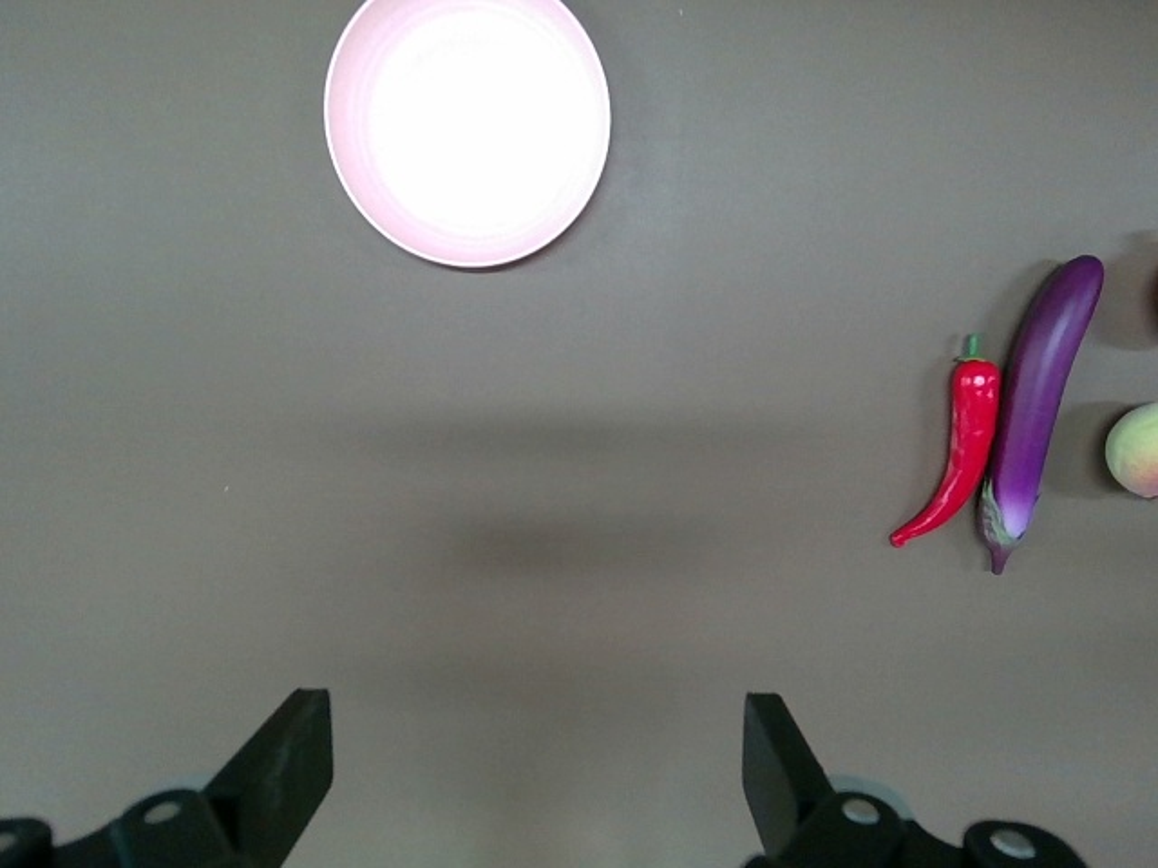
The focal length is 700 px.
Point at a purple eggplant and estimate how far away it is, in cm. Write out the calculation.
Location: (1055, 324)
Edge pixels: (987, 545), (1074, 259)
Apparent size = √((1074 − 987)² + (545 − 259)²) = 299 px
True size ≈ 22.3 cm
Distance = focal length × true size / apparent size = 700 × 22.3 / 299 = 52.2 cm
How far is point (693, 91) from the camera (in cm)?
49.9
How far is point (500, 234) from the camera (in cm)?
50.8
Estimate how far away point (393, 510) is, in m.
0.565
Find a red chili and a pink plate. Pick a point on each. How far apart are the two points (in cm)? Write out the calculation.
Red chili: pixel (974, 380), depth ≈ 51.9 cm
Pink plate: pixel (467, 107), depth ≈ 49.5 cm
Offset across the image ≈ 42.0 cm
Depth offset = 51.9 − 49.5 = 2.4 cm
Distance = √(offset across the image² + depth offset²) = √(42.0² + 2.4²) = 42.1 cm
